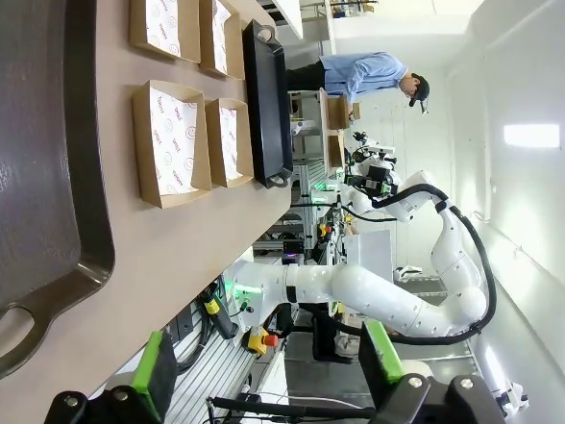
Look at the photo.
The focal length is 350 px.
Q: Judging from the image, how far is the spot at x=546, y=212 from the spot at x=503, y=41 in metres? No need to be exact. Number only.
A: 1.9
Q: Give the depth of the brown tray seen at x=24, y=172 relative to the camera. Report lengths in metres. No need to be exact. Number only.
A: 0.2
Q: Could you figure out which of the spot at x=68, y=253 and the spot at x=525, y=76 is farther away?
A: spot at x=525, y=76
Q: What is the distance between the camera and the spot at x=546, y=212 in metres? No need to be exact. Number only.
A: 2.4
Q: Seen from the camera, which is farther off, the spot at x=528, y=127 or the spot at x=197, y=187?
A: spot at x=528, y=127
Q: Give the depth of the spot at x=469, y=117 relative to the camera. Report lengths in metres. No need to be exact. Number only.
A: 4.1
Q: The spot at x=503, y=41 is how far from the camera in metres? No need to be exact. Number only.
A: 2.9
